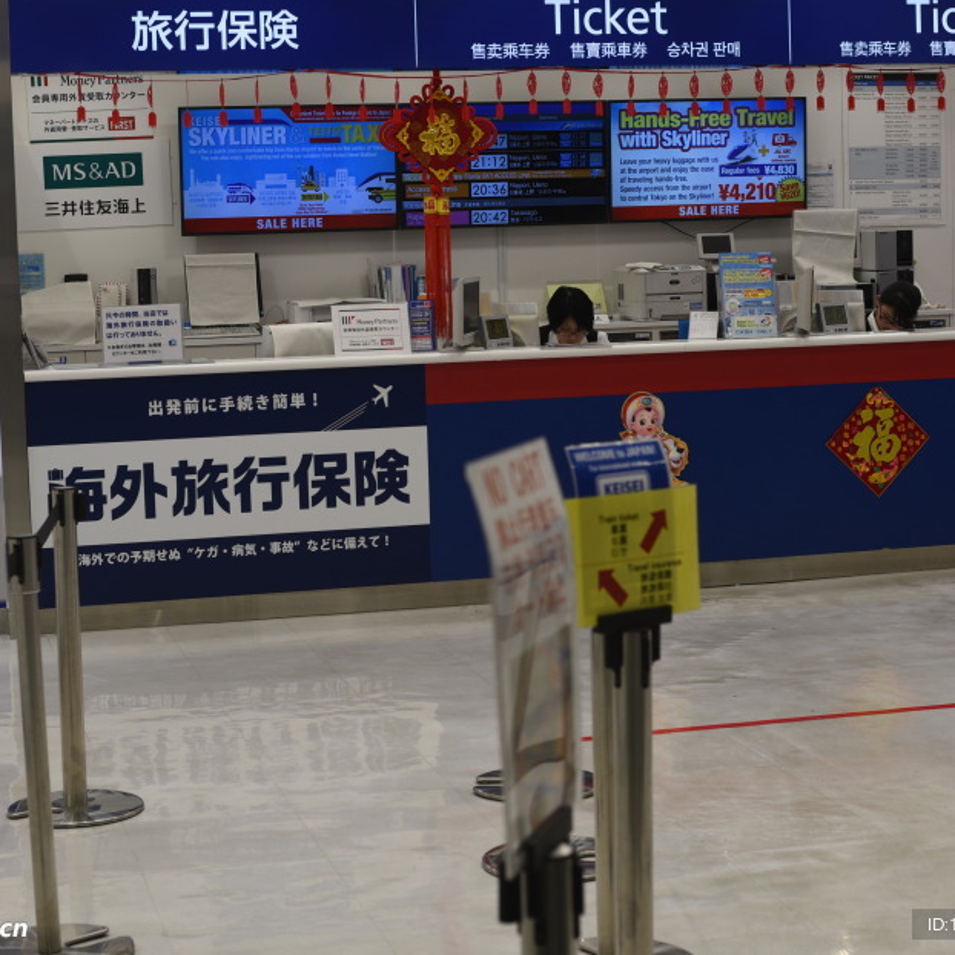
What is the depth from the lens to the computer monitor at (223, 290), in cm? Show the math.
Opposite edges: (185, 289), (260, 289)
Real size across the view ≈ 34.9 cm
Size in the image = 260 - 185 = 75 px
Focal length ≈ 2180 px
Depth = focal length · real size / size in the image = 2180 · 34.9 / 75 = 1014.4 cm
